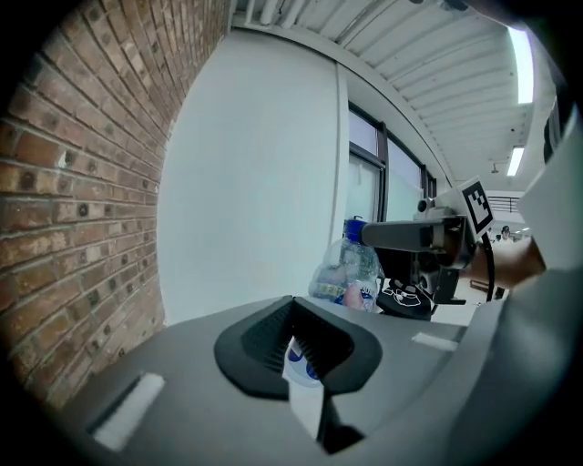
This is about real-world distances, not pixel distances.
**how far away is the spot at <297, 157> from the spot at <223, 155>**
430mm.

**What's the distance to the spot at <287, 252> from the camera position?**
837mm.

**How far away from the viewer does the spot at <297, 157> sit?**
786mm.

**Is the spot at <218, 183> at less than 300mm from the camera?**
No.

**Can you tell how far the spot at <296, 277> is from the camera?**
883mm.

